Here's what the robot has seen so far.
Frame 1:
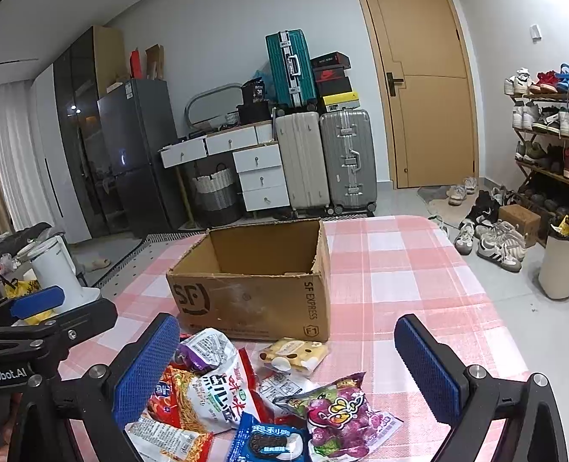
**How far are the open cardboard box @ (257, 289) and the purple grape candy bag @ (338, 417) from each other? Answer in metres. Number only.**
0.17

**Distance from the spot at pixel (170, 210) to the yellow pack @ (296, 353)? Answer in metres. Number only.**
2.40

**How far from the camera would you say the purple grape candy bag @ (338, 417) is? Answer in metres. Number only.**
0.18

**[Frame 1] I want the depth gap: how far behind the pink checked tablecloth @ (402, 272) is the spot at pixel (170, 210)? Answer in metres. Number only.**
1.93

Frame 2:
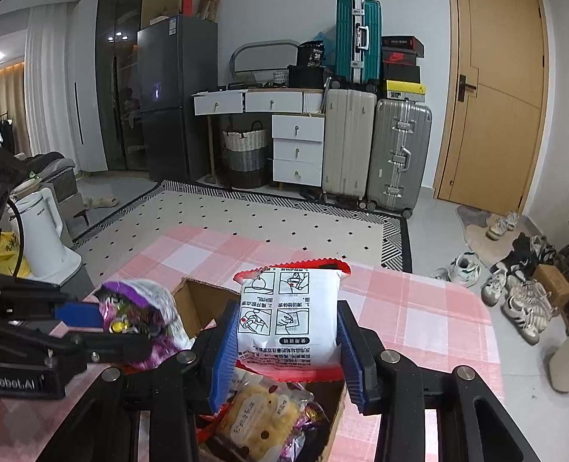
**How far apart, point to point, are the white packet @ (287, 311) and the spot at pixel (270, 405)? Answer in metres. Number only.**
0.13

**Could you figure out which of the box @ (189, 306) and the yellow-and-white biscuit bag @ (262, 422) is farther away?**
box

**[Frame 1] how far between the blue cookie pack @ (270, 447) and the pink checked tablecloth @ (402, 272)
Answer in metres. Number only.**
0.36

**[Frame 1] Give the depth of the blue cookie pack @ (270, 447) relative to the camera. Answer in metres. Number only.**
0.17

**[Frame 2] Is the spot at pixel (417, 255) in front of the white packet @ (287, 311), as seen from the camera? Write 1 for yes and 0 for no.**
0

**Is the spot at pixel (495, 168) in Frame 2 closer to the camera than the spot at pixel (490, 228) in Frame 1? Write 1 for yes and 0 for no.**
0

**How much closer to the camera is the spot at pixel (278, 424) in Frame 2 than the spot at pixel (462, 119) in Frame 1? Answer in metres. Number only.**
1.83

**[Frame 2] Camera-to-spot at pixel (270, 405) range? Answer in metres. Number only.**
0.18

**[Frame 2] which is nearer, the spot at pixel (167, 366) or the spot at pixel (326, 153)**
spot at pixel (167, 366)

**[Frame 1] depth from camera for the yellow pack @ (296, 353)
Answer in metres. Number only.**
0.27

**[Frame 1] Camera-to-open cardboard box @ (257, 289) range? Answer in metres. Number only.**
0.30

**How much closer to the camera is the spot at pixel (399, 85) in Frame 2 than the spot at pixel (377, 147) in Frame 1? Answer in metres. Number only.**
0.84

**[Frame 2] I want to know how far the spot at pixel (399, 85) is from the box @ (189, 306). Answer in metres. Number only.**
1.84

